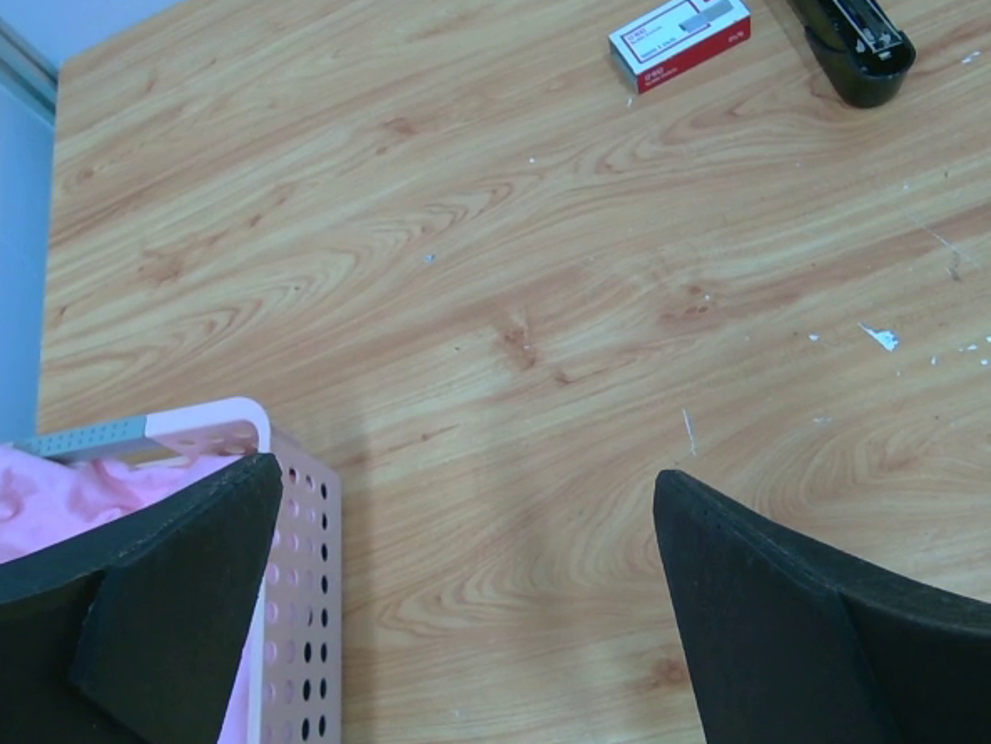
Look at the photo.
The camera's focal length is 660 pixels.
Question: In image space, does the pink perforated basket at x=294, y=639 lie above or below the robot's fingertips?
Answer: below

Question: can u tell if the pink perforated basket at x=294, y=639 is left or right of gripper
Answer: left

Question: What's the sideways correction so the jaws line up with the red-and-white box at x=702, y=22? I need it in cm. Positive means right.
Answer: 13

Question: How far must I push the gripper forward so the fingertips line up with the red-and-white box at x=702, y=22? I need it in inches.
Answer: 12

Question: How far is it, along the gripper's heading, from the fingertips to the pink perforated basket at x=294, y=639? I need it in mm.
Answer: 12

